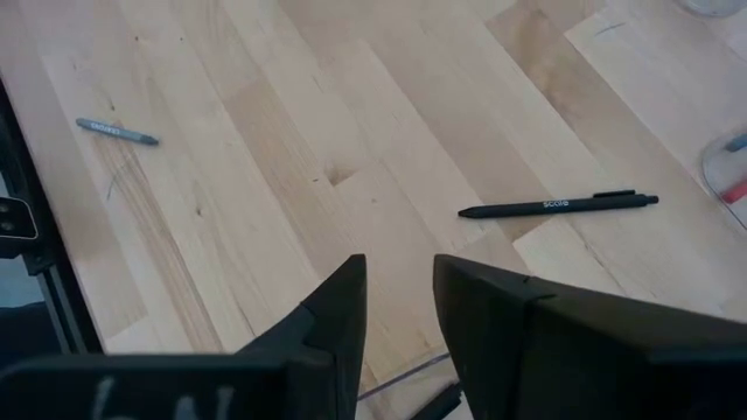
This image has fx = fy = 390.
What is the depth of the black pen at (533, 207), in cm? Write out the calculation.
Actual size ≈ 14.6 cm
Edge pixels: (459, 214), (658, 196)
Size in pixels = √((658 - 459)² + (214 - 196)²) = 200 px
Depth = focal length × actual size / size in pixels = 390 × 14.6 / 200 = 28.5 cm
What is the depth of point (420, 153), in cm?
31.8
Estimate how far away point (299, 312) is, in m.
0.072
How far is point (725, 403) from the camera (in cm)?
3.7
